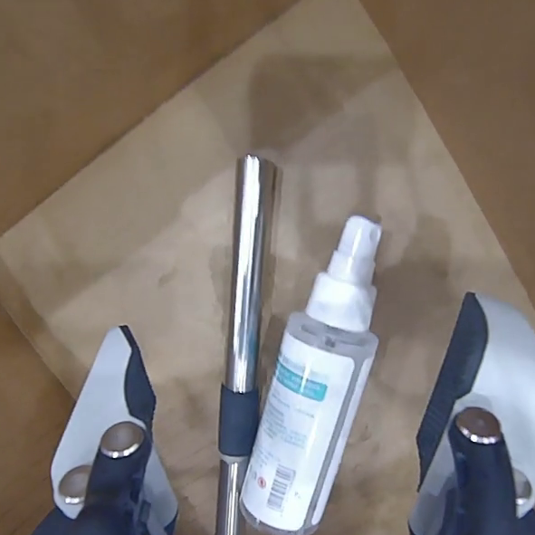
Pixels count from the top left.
**Question:** Grasp planning: width of the spray bottle?
**Answer:** The spray bottle: about 3.6 centimetres.

**Question:** Figure out the length of the spray bottle.
**Answer:** around 13.7 centimetres

**Question:** please estimate depth for the spray bottle
**Answer:** 16.9 centimetres or so.

